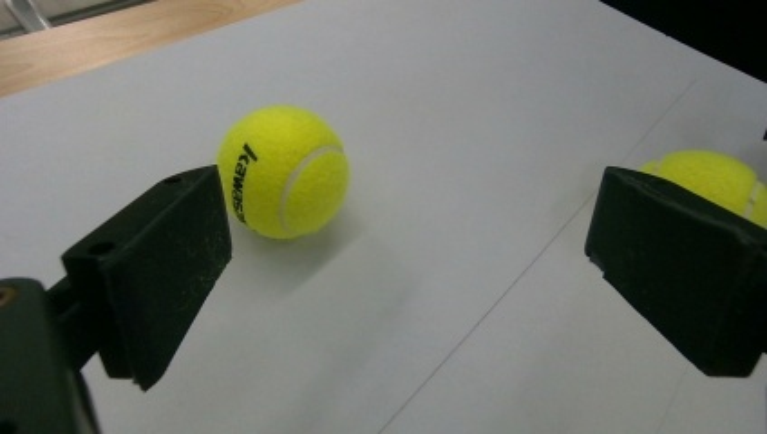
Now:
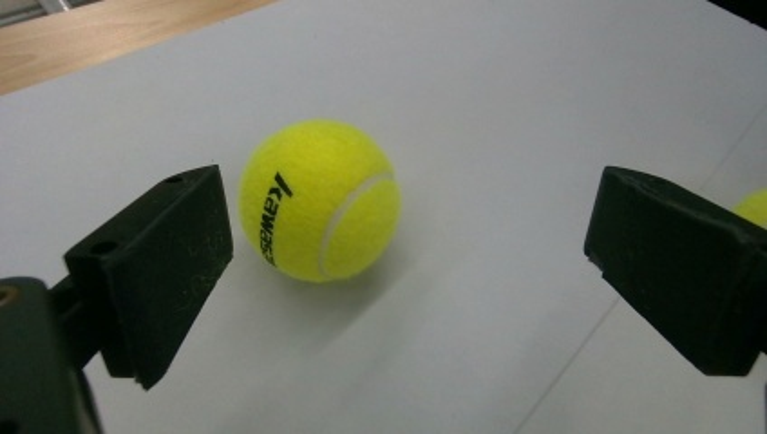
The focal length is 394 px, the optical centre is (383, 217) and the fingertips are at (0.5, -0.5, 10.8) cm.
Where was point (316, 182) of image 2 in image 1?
[276, 149]
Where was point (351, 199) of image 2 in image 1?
[305, 163]
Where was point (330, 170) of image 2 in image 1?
[287, 141]
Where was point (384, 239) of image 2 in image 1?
[334, 199]
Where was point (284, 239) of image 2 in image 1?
[252, 196]
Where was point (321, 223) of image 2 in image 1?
[280, 181]
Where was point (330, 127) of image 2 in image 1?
[288, 109]
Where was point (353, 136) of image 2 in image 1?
[307, 116]
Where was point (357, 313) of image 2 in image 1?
[316, 268]
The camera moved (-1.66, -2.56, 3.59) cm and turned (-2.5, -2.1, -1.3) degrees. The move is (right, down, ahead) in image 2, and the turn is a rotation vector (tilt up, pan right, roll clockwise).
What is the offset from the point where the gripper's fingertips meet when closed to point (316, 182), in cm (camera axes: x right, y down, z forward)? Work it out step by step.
Same point in image 1: (276, 149)
Lens distortion: small
Without the rotation = (276, 149) rotated by (2.5, 2.1, 1.3) degrees = (292, 130)
Shift in y = 130 - 182 = -52 px
Pixels from centre = 130 - 217 = -87 px
Depth = (focal length * move down - pixels from centre * move ahead) / shift = (394 * (-2.56) - (-87) * 3.59) / (-52) = (-1008.64 - (-312.33)) / (-52) = -696.31 / (-52) = 13.4 cm
Right of the camera = (x - centre x) * depth / focal length = (316 - 383) * 13.4 / 394 = -2.3 cm
Down from the camera = (y - centre y) * depth / focal length = (182 - 217) * 13.4 / 394 = -1.2 cm
Offset = (right, down, depth) - fingertips = (-2.3, -1.2, 13.4) - (0.5, -0.5, 10.8) = (-2.8, -0.7, 2.6) cm
Is that point where the fingertips would close? no
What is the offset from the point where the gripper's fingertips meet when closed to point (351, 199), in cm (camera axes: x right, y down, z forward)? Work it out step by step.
Same point in image 1: (305, 163)
Lens distortion: small
Without the rotation = (305, 163) rotated by (2.5, 2.1, 1.3) degrees = (321, 144)
Shift in y = 144 - 199 = -55 px
Pixels from centre = 144 - 217 = -73 px
Depth = (focal length * move down - pixels from centre * move ahead) / shift = (394 * (-2.56) - (-73) * 3.59) / (-55) = (-1008.64 - (-262.07)) / (-55) = -746.57 / (-55) = 13.6 cm
Right of the camera = (x - centre x) * depth / focal length = (351 - 383) * 13.6 / 394 = -1.1 cm
Down from the camera = (y - centre y) * depth / focal length = (199 - 217) * 13.6 / 394 = -0.6 cm
Offset = (right, down, depth) - fingertips = (-1.1, -0.6, 13.6) - (0.5, -0.5, 10.8) = (-1.6, -0.1, 2.8) cm
Is that point where the fingertips would close? no
